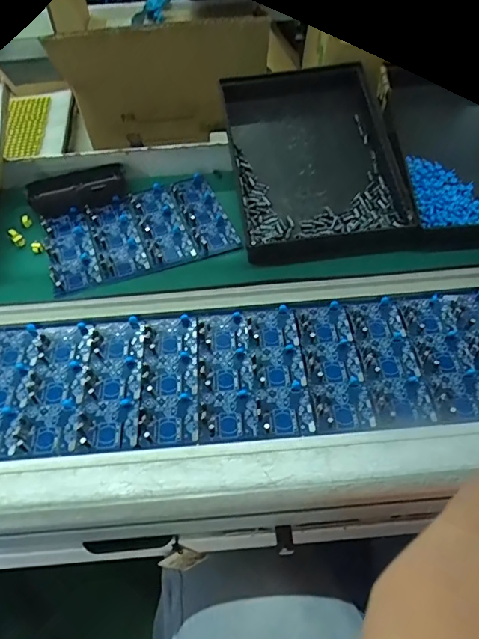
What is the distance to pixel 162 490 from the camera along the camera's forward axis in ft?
1.112

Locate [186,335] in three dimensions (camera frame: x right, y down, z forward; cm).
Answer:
(-5.0, 1.5, 44.1)

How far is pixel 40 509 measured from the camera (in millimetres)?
334

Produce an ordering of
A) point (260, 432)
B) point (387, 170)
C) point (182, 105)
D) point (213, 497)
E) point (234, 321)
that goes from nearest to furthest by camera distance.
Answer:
point (213, 497) → point (260, 432) → point (234, 321) → point (387, 170) → point (182, 105)

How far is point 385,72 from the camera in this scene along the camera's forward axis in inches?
21.03

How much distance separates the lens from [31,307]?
0.454 metres

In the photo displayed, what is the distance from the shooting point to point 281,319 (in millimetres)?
449

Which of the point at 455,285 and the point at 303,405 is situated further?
the point at 455,285

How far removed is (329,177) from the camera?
526 mm

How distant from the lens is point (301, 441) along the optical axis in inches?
14.41

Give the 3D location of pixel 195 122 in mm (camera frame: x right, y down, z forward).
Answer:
(-69, -312, 741)

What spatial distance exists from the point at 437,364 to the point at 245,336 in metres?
0.172

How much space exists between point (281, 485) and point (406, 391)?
13.9cm

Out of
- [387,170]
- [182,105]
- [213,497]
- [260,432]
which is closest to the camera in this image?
[213,497]

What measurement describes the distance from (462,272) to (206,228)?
26.6 centimetres

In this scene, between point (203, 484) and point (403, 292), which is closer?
point (203, 484)

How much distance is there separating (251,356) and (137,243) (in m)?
0.183

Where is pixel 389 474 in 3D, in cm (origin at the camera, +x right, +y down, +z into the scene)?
(11.0, 11.4, 34.2)

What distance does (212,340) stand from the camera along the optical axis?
0.434 meters

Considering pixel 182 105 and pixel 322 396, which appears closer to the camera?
pixel 322 396

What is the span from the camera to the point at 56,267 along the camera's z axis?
47.9 cm

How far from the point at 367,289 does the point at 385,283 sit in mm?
17

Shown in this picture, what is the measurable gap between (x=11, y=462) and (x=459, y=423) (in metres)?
0.352
